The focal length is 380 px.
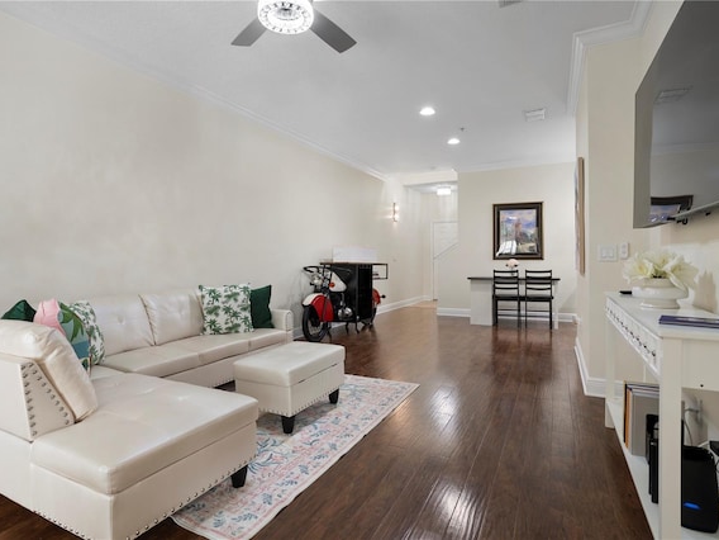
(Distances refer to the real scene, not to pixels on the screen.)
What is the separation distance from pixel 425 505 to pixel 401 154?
583 centimetres

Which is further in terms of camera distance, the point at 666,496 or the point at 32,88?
the point at 32,88

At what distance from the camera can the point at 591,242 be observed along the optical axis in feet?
10.4

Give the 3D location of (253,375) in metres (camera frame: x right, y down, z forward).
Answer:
(-0.72, 0.72, 2.63)

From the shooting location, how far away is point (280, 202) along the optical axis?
17.3ft

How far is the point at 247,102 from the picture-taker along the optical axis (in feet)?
14.4

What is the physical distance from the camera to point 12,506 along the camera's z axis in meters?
1.81

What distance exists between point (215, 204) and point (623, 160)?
394cm

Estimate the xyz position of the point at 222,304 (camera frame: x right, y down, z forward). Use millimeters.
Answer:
(-1332, 338, 3718)

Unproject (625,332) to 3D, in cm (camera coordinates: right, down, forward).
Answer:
(133, 31, 192)

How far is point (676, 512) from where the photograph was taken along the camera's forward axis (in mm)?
1326

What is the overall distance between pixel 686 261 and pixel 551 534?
5.12 feet

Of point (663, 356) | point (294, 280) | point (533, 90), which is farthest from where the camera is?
point (294, 280)

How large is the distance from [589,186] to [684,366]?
2318 millimetres

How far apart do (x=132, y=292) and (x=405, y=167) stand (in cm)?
565

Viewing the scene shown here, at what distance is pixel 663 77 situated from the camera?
2.01 metres

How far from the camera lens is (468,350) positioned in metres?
4.81

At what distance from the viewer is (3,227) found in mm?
2686

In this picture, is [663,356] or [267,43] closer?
[663,356]

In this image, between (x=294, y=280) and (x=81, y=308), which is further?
(x=294, y=280)

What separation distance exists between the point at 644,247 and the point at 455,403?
1.90m

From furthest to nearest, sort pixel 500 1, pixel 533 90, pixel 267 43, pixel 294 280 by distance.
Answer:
pixel 294 280 → pixel 533 90 → pixel 267 43 → pixel 500 1

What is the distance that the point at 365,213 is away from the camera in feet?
24.6
